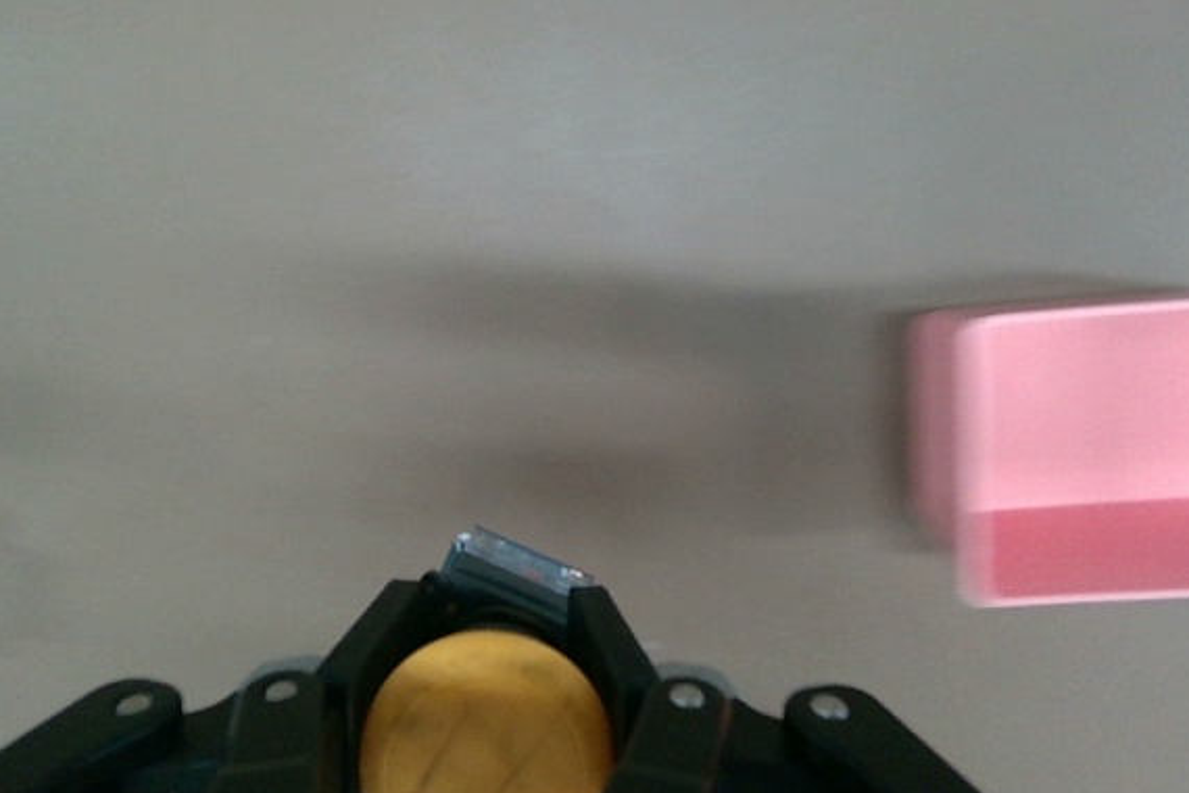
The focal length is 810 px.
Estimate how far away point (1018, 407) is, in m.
0.351
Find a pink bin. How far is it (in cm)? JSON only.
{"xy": [1083, 447], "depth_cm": 35.3}
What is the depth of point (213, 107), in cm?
35.2
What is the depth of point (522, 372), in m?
0.362
